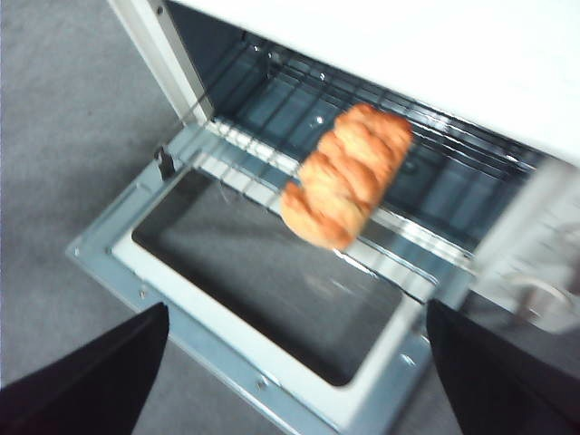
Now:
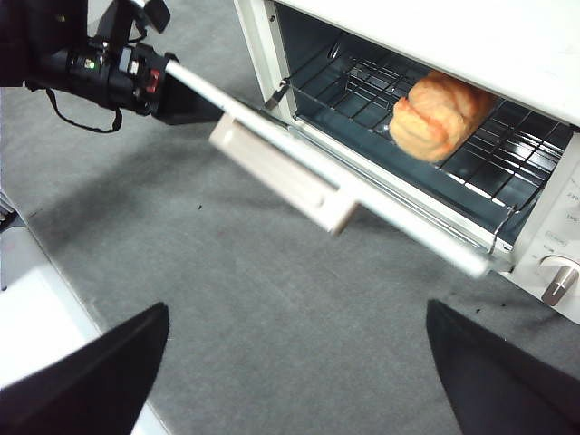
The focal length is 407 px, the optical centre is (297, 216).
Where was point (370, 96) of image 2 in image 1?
[294, 82]
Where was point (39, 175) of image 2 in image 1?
out of view
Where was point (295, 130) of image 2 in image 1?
[215, 136]
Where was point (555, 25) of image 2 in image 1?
[514, 14]
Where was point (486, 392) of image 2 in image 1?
on the gripper
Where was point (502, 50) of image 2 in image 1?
[453, 55]
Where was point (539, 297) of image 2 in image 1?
[509, 310]
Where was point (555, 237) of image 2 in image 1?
[523, 260]
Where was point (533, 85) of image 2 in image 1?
[497, 106]
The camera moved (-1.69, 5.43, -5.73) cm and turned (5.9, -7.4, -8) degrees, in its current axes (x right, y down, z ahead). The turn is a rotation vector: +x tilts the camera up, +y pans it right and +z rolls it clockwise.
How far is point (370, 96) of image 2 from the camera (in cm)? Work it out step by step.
In image 1: (294, 82)
Lens distortion: small
Corrected for the turn = (294, 82) rotated by (-5.9, 7.4, 8) degrees = (362, 130)
Shift in y = 130 - 96 = 34 px
Pixels from centre = 130 - 216 = -86 px
Depth = (focal length * move down - pixels from centre * move ahead) / shift = (407 * 5.43 - (-86) * (-5.73)) / 34 = (2210.01 - 492.78) / 34 = 1717.23 / 34 = 50.5 cm
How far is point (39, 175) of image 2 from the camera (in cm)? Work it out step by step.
In image 1: out of view, so can't triangulate
Depth: about 54.3 cm
